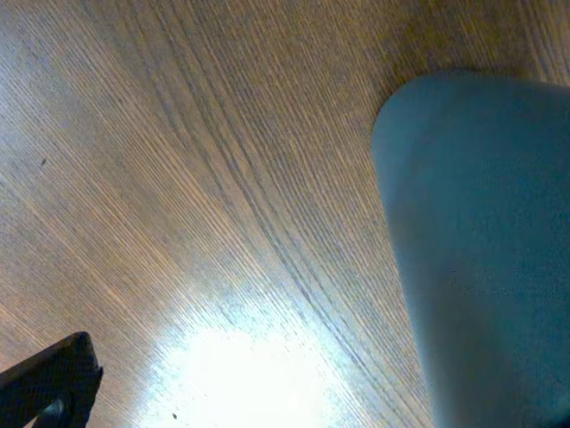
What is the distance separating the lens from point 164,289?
0.242 meters

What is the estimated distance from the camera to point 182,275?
23.7cm

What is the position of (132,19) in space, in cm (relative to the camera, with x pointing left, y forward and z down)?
(7.1, 17.8, -9.0)

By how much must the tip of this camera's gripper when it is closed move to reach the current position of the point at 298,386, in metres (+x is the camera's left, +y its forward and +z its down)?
(-0.010, 0.178, 0.089)

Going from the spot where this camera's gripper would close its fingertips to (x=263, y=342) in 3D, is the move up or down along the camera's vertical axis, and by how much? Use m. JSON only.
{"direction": "down", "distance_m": 0.052}

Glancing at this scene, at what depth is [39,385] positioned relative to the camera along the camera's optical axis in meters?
0.073

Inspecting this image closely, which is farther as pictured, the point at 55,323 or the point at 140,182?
the point at 55,323

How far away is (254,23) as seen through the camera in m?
0.177

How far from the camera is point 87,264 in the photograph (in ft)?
0.774

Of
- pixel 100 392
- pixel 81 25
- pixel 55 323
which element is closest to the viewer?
pixel 81 25

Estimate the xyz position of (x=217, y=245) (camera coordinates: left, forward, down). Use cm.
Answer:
(3.9, 22.7, 1.8)

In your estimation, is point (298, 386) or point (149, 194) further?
point (298, 386)

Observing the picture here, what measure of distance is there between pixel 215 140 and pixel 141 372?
0.591 ft

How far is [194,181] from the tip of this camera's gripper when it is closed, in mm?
136

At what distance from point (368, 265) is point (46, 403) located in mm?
181

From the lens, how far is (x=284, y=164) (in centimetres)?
20.5

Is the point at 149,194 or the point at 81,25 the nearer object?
the point at 81,25

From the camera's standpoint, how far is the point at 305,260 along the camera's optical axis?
0.752 feet

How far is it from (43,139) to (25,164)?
0.020 meters

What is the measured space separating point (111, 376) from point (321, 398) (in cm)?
15.3

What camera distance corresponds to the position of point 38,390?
0.240 ft

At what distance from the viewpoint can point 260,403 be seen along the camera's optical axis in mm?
283

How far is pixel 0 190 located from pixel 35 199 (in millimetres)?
20

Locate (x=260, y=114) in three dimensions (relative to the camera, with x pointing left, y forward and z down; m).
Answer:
(0.012, 0.194, -0.050)

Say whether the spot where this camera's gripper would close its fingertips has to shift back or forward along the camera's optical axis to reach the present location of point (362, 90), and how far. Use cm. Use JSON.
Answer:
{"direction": "forward", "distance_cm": 9.2}

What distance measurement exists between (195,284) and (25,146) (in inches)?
4.74

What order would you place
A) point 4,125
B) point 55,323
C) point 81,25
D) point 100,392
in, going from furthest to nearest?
point 100,392 → point 55,323 → point 4,125 → point 81,25
